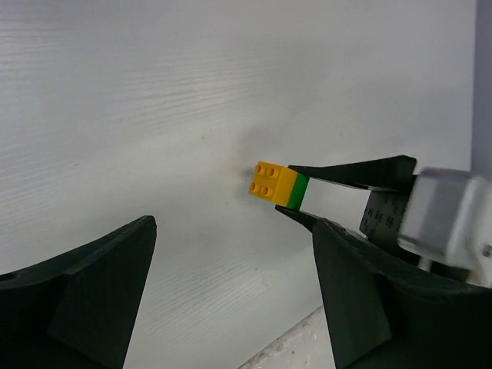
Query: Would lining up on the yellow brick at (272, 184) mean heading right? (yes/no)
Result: yes
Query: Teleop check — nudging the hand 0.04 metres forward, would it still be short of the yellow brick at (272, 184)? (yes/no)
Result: yes
